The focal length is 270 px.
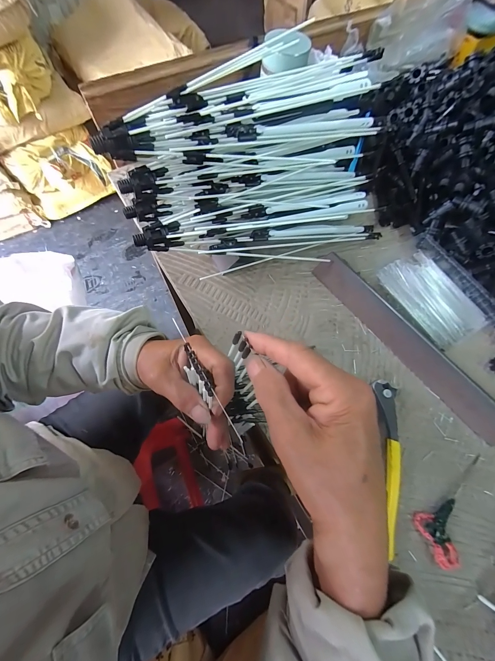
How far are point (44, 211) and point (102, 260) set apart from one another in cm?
39.5

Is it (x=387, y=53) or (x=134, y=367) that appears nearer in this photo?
(x=134, y=367)

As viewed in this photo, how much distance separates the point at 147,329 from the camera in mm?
290

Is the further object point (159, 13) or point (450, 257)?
point (159, 13)

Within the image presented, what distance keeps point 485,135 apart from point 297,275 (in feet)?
1.037

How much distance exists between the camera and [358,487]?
0.419 feet

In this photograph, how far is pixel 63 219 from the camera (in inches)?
57.30

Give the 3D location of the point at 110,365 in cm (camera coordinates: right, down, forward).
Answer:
(-13.2, 3.5, 25.9)

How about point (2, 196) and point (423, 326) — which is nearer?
point (423, 326)

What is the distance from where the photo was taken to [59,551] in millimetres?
179

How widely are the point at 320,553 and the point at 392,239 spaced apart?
1.349 ft

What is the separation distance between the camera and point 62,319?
0.897 ft

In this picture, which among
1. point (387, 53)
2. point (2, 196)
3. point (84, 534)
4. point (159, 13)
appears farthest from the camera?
point (159, 13)

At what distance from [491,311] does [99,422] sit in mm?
593

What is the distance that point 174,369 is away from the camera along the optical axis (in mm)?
235

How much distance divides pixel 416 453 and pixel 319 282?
0.746 ft

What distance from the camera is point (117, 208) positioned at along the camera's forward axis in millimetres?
1502

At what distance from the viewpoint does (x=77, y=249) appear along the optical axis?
1.384 m

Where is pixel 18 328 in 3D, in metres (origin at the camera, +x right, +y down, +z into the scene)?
(-0.228, -0.001, 0.270)

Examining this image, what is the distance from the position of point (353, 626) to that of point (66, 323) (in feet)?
1.006

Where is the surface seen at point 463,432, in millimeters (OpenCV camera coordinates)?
(241, 115, 300)

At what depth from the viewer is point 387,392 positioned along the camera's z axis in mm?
297

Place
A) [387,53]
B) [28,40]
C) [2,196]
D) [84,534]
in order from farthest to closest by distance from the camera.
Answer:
[2,196] → [28,40] → [387,53] → [84,534]
